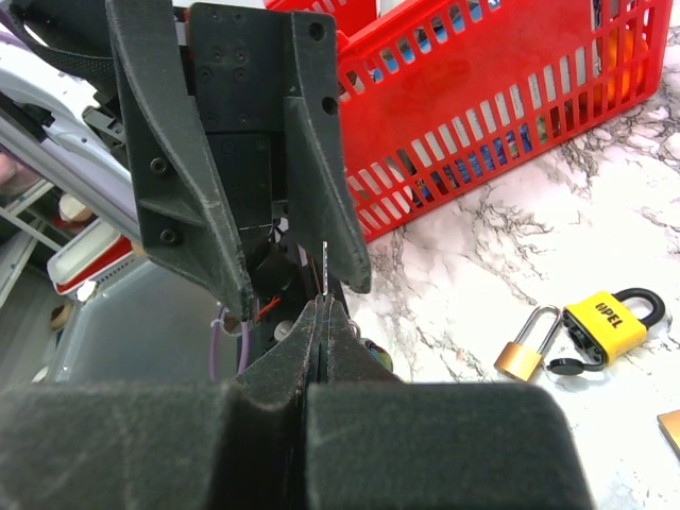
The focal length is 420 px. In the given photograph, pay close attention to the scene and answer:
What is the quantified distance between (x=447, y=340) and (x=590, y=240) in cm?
15.9

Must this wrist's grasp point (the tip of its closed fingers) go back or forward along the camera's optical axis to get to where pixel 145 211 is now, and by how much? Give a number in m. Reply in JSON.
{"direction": "forward", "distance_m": 0.022}

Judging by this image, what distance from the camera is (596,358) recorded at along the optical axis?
0.31m

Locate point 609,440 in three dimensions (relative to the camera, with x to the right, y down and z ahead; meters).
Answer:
(0.183, 0.126, 0.283)

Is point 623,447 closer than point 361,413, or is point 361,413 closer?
point 361,413

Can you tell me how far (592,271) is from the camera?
360 millimetres

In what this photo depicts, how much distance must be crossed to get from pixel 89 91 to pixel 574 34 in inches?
16.11

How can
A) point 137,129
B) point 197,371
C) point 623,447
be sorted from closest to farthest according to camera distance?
point 137,129 → point 623,447 → point 197,371

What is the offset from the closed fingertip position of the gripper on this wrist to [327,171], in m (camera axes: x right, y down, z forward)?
(0.000, -0.052, 0.011)

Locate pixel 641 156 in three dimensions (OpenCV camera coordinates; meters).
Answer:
(0.292, -0.099, 0.404)

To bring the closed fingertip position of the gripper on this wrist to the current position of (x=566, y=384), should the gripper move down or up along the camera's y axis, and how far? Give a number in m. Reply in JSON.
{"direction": "down", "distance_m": 0.078}

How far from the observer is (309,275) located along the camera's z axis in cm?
55.5

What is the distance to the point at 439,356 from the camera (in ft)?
1.27

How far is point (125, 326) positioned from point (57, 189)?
6.128 feet

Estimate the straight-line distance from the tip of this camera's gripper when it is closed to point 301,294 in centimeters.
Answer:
39.0

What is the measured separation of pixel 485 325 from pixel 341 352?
31.7cm

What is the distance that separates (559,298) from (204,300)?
0.50 m

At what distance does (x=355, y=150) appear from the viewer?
1.380 ft

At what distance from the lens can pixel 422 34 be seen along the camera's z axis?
357 mm

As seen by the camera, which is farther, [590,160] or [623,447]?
[590,160]

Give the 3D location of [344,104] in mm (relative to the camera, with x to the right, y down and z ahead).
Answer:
(2, -140, 382)

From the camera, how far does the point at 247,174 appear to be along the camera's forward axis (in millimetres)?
193

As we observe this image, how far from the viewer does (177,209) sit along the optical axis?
16.1 centimetres

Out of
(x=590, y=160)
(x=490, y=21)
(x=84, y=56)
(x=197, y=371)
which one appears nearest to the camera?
(x=84, y=56)

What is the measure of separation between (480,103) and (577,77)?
0.313ft

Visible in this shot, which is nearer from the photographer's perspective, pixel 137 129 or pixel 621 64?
pixel 137 129

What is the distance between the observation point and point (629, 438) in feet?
0.91
